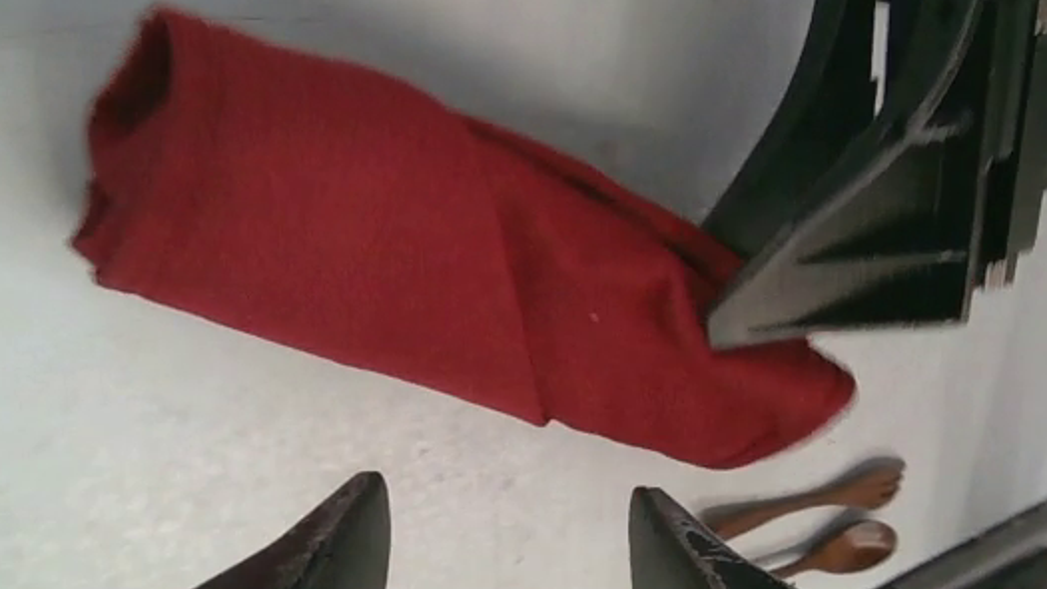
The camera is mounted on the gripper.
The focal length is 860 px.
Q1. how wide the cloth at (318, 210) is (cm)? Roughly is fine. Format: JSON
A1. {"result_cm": 8}

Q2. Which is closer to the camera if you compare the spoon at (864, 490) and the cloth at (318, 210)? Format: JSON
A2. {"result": "cloth"}

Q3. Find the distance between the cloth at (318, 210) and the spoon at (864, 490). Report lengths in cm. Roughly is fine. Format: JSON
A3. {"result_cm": 36}

